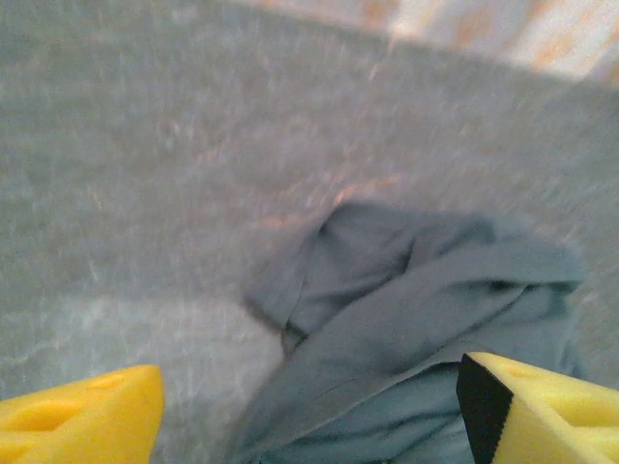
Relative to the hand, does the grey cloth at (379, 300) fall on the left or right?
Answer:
Right
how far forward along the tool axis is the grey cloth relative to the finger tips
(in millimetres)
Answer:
180mm
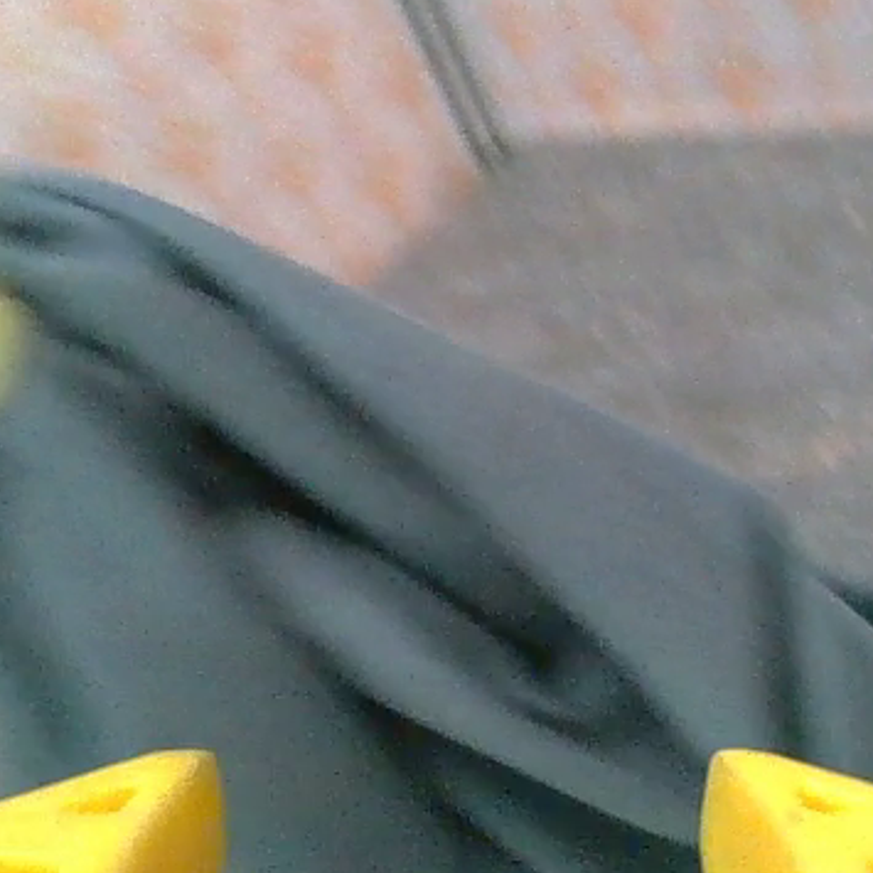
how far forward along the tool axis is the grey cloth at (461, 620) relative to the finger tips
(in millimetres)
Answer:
44mm
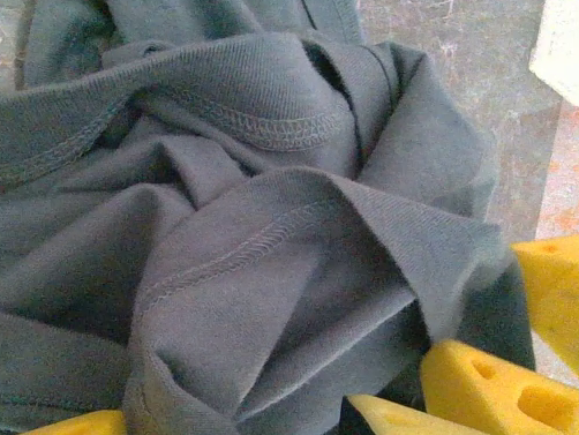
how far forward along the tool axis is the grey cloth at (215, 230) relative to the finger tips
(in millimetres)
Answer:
26mm
